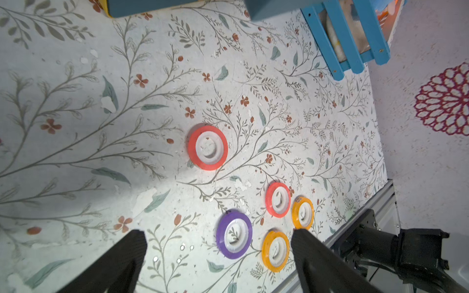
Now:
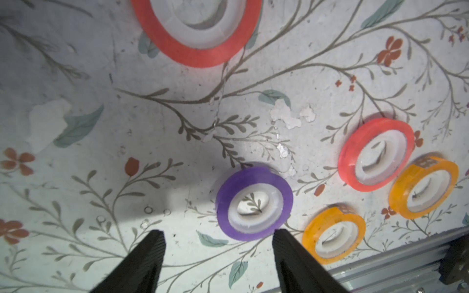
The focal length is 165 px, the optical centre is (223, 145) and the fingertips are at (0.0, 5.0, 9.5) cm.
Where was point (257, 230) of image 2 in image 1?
[238, 250]
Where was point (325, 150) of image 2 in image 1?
[259, 199]
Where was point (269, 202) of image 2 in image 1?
[241, 232]
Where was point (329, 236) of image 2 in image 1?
[274, 252]
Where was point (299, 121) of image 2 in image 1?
[246, 187]
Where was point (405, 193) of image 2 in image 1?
[297, 217]
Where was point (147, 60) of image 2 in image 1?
[189, 169]
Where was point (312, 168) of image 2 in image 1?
[256, 209]
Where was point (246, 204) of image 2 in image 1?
[230, 235]
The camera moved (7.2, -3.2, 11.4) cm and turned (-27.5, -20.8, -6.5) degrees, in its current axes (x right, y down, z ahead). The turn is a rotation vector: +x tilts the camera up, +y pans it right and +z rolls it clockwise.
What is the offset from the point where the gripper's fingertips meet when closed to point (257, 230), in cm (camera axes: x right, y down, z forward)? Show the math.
Match in image 1: (238, 250)
Lens distortion: small
Without the rotation = (238, 250) rotated by (27.5, 20.8, 6.5) degrees = (289, 167)
Shift in y = 167 − 230 = -63 px
Pixels from centre = 167 − 145 = 22 px
Depth = (focal length × move down − pixels from centre × move ahead) / shift = (165 × (-3.2) − 22 × 11.4) / (-63) = (-528 − 250.8) / (-63) = -778.8 / (-63) = 12.4 cm
Right of the camera ≈ 2.6 cm
Down from the camera ≈ 6.0 cm
From the fingertips = (right, down, depth) − fingertips = (2.6, 6.0, 12.4) − (0.0, 5.0, 9.5) = (2.6, 1.0, 2.9) cm
Between the fingers? no
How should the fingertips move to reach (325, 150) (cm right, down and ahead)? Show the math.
Match in image 1: (259, 199)
Lens distortion: small, but non-square pixels can throw off triangulation
Depth ≈ 11.1 cm
Right of the camera = (x − centre x) × depth / focal length = (325 − 223) × 11.1 / 165 = 6.9 cm
Down from the camera = (y − centre y) × depth / focal length = (150 − 145) × 11.1 / 165 = 0.3 cm
From the fingertips = (right, down, depth) − fingertips = (6.9, 0.3, 11.1) − (0.0, 5.0, 9.5) = (6.9, -4.7, 1.6) cm
Between the fingers? no
